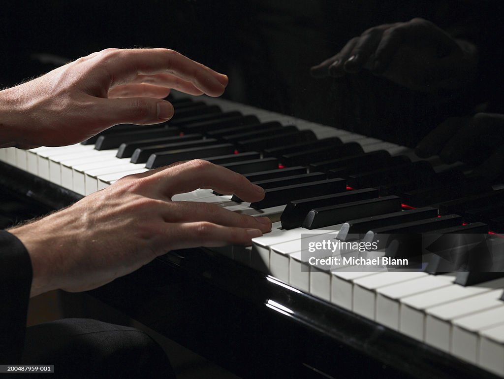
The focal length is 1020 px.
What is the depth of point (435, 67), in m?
0.83
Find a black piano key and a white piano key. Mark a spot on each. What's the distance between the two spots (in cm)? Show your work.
Black piano key: pixel (350, 211), depth ≈ 82.2 cm
White piano key: pixel (433, 300), depth ≈ 66.9 cm
Offset in the image plane ≈ 6.8 cm
Depth offset = 82.2 - 66.9 = 15.3 cm
Distance = sqrt(offset in the image plane^2 + depth offset^2) = sqrt(6.8^2 + 15.3^2) = 16.7 cm
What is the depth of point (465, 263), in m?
0.71
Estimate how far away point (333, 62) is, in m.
0.93
